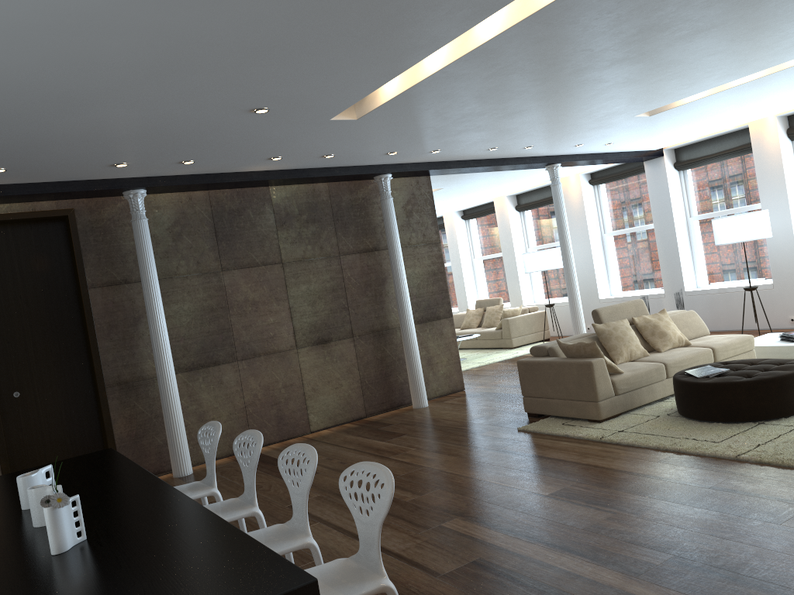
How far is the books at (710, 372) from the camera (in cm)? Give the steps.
Edges: (685, 373), (729, 369)
Real size ~ 37.9 cm
Size in pixels = sqrt((729 - 685)**2 + (373 - 369)**2) = 44 px
Focal length ~ 690 px
Distance = focal length * real size / size in pixels = 690 * 37.9 / 44 = 594.3 cm
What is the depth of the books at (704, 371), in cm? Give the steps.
Edges: (685, 373), (728, 369)
Real size ~ 36.8 cm
Size in pixels = sqrt((728 - 685)**2 + (373 - 369)**2) = 43 px
Distance = focal length * real size / size in pixels = 690 * 36.8 / 43 = 590.5 cm
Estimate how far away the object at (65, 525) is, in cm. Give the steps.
Edges: (51, 506), (59, 554)
Real size ~ 18.9 cm
Size in pixels = sqrt((59 - 51)**2 + (554 - 506)**2) = 49 px
Distance = focal length * real size / size in pixels = 690 * 18.9 / 49 = 266.1 cm
